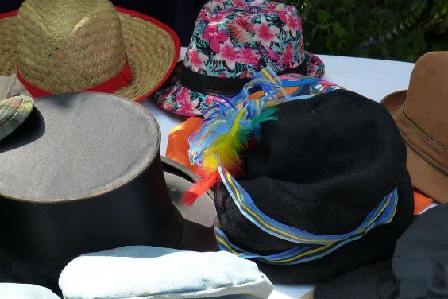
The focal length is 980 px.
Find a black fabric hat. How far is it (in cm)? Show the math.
Pixel: (322, 184)
Endpoints: (258, 263), (387, 112)
Size in pixels = √((387 − 258)² + (263 − 112)²) = 199 px
Real size ≈ 24.5 cm
Depth = focal length × real size ÷ size in pixels = 980 × 24.5 ÷ 199 = 120.7 cm
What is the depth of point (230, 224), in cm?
122.0
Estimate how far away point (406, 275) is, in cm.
115.8
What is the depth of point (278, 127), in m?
1.222
